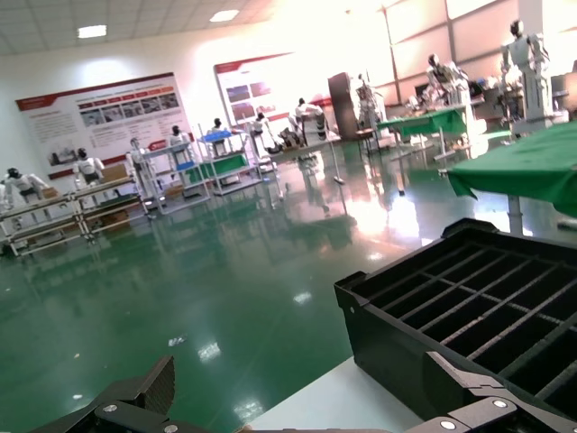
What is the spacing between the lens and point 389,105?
7.809m

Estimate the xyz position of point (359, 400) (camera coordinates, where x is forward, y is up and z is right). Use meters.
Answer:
(0.550, -0.290, 0.114)

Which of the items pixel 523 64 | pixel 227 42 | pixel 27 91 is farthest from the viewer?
pixel 227 42

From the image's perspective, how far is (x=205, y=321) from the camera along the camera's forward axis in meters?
2.519

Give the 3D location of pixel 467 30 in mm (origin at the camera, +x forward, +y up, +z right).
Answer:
(6298, 3320, 3262)

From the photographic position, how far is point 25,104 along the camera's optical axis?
612.8 cm

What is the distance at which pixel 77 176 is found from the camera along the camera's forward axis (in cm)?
618.4

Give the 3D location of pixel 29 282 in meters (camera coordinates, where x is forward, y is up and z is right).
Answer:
(4.317, -0.839, -3.170)

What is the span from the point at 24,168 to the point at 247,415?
6.624 m

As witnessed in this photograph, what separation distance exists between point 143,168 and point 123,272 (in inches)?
115.03

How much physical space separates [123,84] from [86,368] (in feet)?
19.304

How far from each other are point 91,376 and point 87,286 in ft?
6.030

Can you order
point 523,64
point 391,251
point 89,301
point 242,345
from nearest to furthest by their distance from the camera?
point 242,345 < point 391,251 < point 89,301 < point 523,64

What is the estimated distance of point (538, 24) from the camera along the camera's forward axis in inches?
207.87

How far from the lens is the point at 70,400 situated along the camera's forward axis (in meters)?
2.007

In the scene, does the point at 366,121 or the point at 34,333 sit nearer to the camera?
the point at 34,333

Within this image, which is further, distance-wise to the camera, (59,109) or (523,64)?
(59,109)

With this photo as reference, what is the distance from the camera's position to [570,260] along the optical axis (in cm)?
53.1

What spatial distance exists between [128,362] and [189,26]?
6466mm

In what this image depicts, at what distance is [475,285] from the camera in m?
0.559

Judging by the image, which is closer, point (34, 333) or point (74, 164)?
point (34, 333)

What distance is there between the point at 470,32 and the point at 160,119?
19.641 ft

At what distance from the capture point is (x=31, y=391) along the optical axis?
2185 mm
